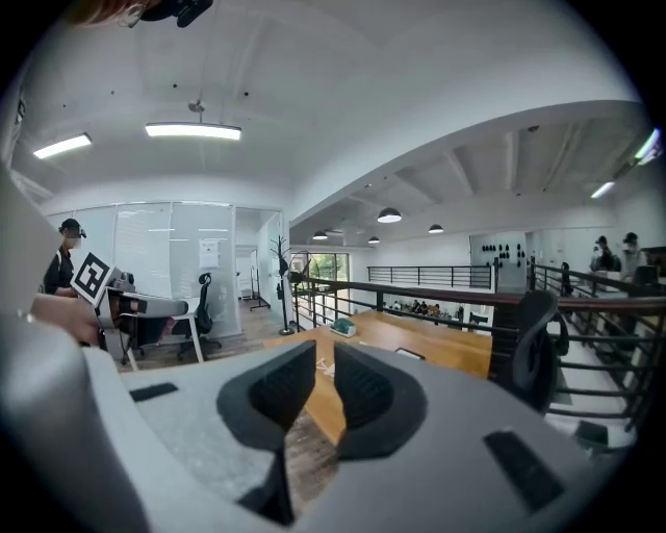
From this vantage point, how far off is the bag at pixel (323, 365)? 0.66 m
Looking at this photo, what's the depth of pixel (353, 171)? 1.61 m
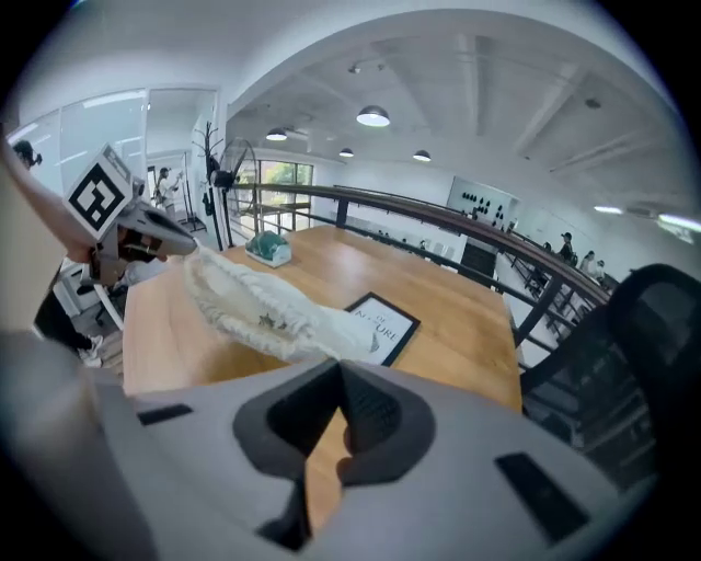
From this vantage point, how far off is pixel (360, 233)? 1.03 m
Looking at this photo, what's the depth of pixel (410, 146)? 4.64 m
